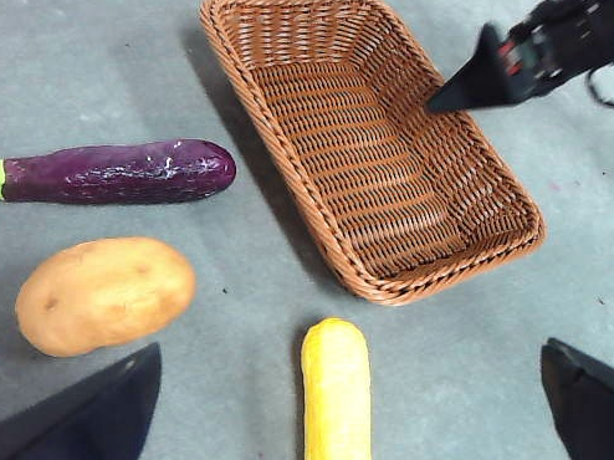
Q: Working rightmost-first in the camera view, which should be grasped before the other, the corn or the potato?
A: the corn
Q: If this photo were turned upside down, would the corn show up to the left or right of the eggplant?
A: left
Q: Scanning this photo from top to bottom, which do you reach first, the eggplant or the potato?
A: the eggplant
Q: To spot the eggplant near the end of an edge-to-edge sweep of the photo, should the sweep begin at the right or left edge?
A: right
